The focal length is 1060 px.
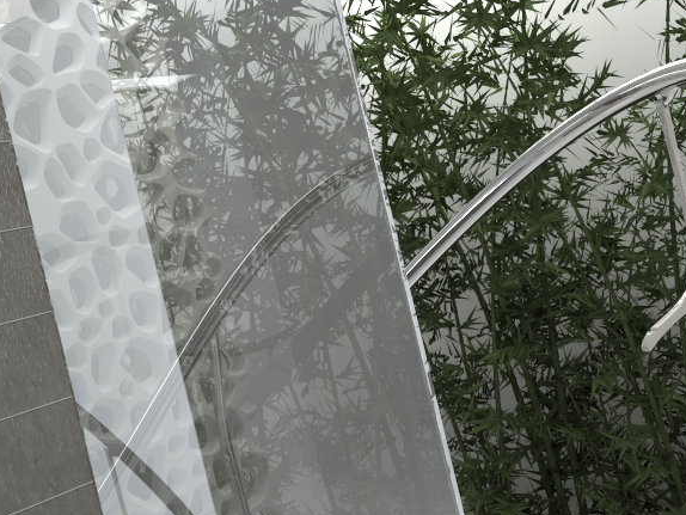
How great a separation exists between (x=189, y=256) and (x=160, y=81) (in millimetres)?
309

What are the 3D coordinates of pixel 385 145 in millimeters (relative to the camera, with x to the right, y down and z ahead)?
(204, -548, 5194)

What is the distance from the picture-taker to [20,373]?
153 centimetres

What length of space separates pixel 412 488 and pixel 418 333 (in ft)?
1.05

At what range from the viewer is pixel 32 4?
1.65 metres

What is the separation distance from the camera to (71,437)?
1575 mm

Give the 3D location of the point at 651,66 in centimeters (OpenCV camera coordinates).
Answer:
(138, -86, 487)

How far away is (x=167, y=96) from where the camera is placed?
1835mm

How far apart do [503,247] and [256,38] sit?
9.81 ft

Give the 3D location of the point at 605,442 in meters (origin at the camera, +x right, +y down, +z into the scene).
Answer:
(1.12, 0.79, 4.65)

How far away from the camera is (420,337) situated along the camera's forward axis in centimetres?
227

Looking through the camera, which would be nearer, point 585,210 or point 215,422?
point 215,422

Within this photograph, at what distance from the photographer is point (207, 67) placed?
1.92 meters

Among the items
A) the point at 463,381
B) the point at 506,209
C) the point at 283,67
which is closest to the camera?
the point at 283,67

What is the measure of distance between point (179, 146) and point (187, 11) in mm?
261

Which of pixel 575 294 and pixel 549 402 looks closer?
pixel 575 294

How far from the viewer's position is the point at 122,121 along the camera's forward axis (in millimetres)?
1750

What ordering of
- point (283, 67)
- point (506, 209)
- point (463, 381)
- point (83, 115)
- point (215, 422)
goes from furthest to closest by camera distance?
point (463, 381) > point (506, 209) > point (283, 67) > point (215, 422) > point (83, 115)

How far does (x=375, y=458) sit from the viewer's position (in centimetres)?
210

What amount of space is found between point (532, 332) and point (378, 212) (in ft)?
8.73

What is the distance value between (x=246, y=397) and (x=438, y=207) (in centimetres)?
332

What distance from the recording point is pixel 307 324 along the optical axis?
2.01 meters
